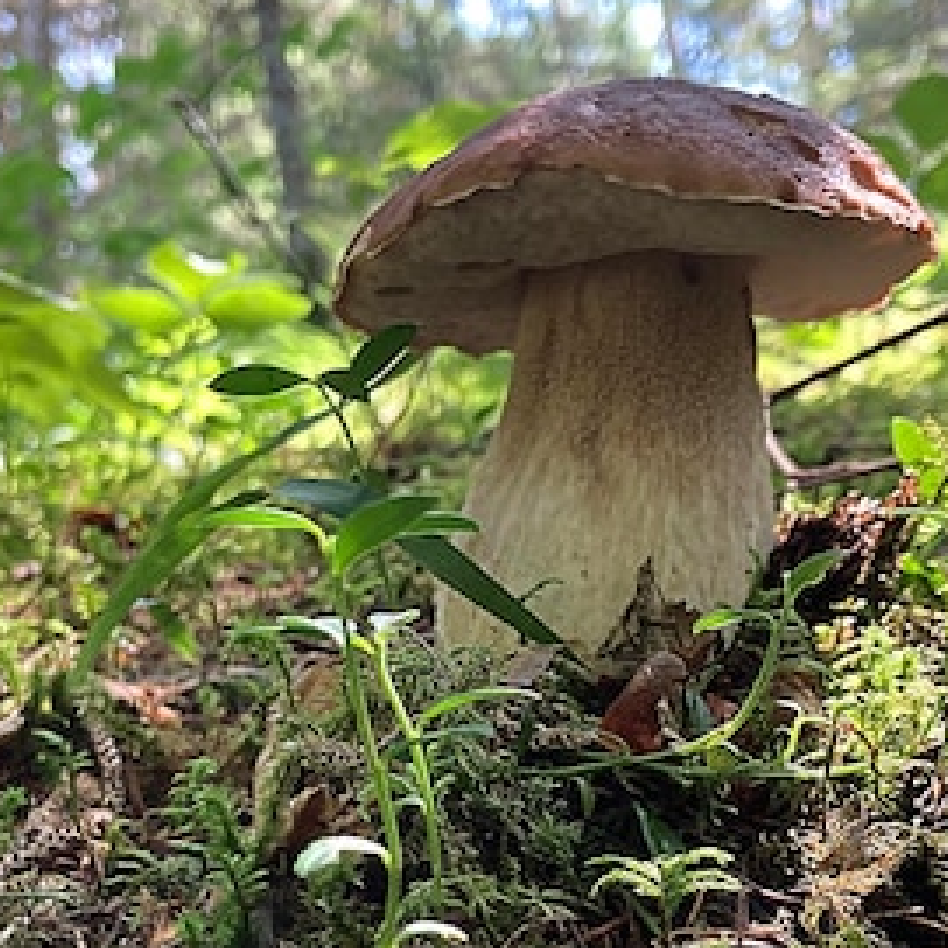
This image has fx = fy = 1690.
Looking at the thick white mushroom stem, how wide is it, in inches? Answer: 2.3
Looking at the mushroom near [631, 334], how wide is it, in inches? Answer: 4.6
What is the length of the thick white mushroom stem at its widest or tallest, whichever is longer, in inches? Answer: 3.2
